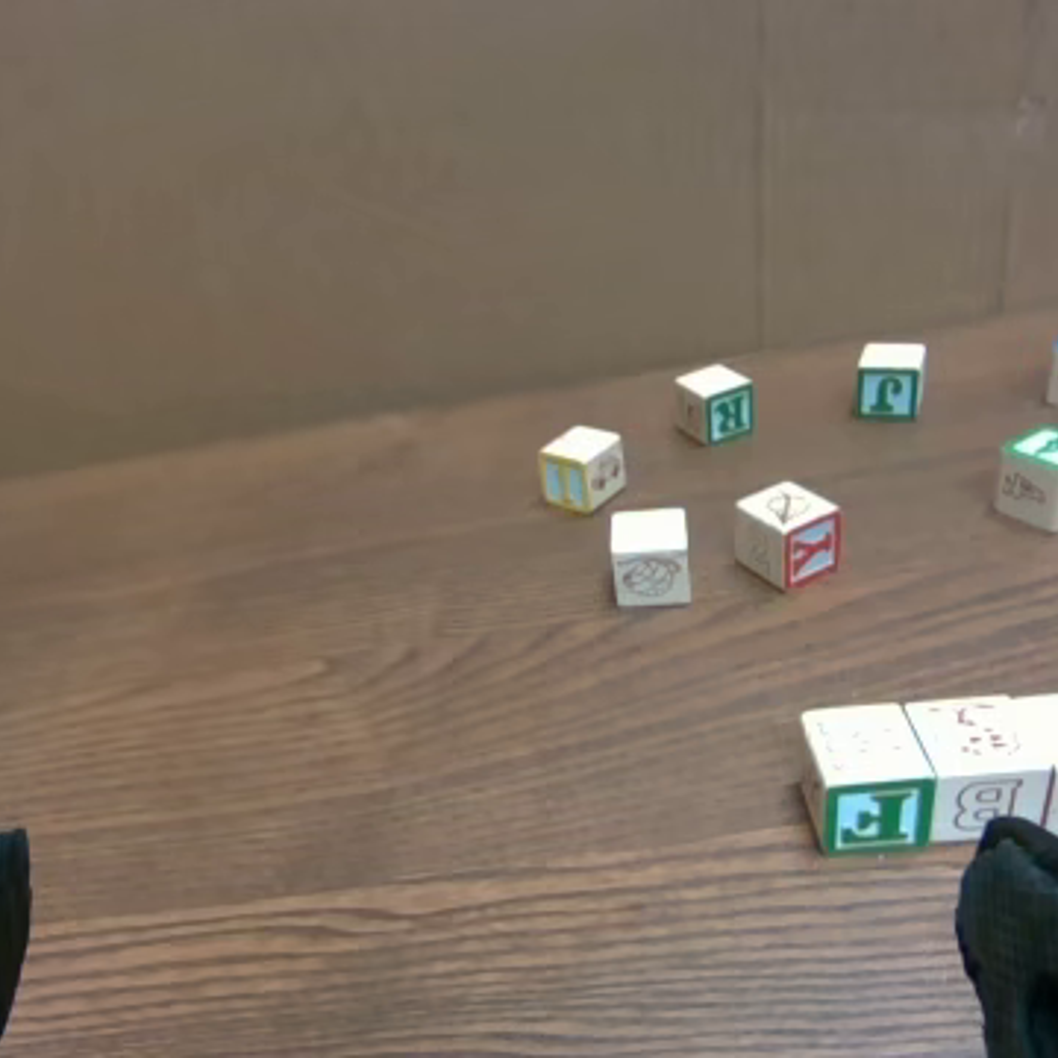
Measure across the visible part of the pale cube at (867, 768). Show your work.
True size: about 4.1 cm
Edges: (864, 707), (872, 851)
Size in the image = sqrt((872 - 864)^2 + (851 - 707)^2) = 144 px
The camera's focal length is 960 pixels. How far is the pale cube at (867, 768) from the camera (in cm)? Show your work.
Depth = focal length * true size / size in the image = 960 * 4.1 / 144 = 27.3 cm
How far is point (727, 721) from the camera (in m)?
0.334
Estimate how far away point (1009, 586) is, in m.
0.368
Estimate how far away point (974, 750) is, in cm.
26.7
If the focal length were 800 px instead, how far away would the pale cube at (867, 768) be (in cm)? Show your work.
Depth = focal length * true size / size in the image = 800 * 4.1 / 144 = 22.8 cm
